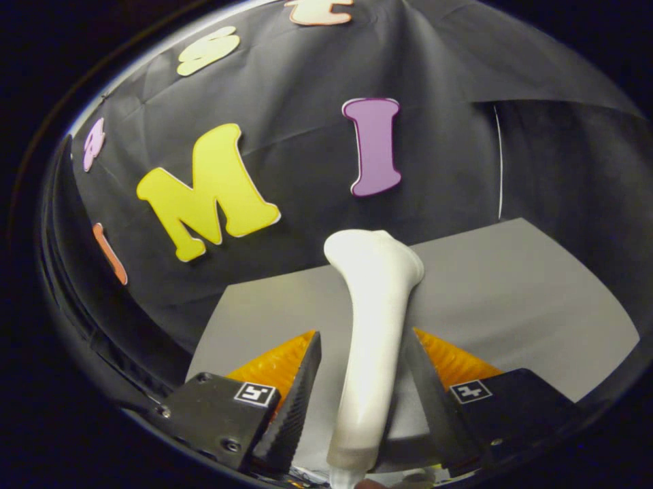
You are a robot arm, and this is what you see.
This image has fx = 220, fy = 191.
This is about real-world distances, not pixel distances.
Quick check: how far is the point at (528,336) from the point at (405,226)? A rough figure will do.
51 cm
i need the depth for the point at (405,226)
A rough figure will do.
59 cm
Of the two, the point at (462,196) and the point at (522,305), which one is farther back?
the point at (462,196)
What depth would a depth sensor at the camera report for the point at (312,407)? A rough figure will do.
12 cm
In the actual world, the point at (510,336) is how far from the point at (312,407)? A rough figure will do.
17 cm
